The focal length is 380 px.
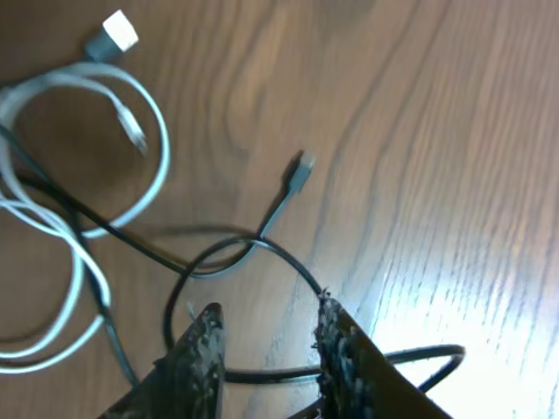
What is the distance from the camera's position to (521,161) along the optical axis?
235 mm

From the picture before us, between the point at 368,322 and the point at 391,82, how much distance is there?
0.145 metres

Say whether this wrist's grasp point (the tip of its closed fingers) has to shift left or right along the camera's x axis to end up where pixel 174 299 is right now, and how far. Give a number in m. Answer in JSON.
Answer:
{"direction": "left", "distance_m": 0.057}

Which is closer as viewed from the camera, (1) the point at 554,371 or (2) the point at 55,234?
(2) the point at 55,234

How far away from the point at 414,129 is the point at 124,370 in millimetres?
222

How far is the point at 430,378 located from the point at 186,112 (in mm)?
216

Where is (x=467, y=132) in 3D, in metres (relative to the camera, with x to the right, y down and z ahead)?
(0.113, -0.047, 0.232)

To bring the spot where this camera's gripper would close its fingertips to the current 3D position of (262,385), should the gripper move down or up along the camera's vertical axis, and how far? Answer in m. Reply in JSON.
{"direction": "down", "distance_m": 0.070}

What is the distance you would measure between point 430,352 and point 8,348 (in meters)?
0.249

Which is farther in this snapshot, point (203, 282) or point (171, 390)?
point (203, 282)

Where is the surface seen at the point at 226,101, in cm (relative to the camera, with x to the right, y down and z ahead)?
(-3.1, -6.3, 21.9)

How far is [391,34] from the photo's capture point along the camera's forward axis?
226 millimetres

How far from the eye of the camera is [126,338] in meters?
0.216

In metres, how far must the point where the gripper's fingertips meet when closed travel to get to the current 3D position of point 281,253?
0.129

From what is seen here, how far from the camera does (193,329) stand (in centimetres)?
7.9

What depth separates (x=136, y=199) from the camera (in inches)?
8.47

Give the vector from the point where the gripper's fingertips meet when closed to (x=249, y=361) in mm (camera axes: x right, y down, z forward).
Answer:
(-13, 55, 128)

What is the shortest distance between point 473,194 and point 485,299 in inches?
2.53

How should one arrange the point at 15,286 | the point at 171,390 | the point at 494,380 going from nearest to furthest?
the point at 171,390 → the point at 15,286 → the point at 494,380

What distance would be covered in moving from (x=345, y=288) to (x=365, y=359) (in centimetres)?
16.2

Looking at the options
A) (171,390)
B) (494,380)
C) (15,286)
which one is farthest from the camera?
(494,380)

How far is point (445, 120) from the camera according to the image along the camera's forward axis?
0.230 metres

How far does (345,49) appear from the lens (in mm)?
224

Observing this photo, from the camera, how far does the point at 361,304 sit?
22.8 centimetres

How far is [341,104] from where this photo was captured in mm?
225

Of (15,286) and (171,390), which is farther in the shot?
(15,286)

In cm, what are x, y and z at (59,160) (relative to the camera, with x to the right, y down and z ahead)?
(-12.6, -2.9, 21.1)
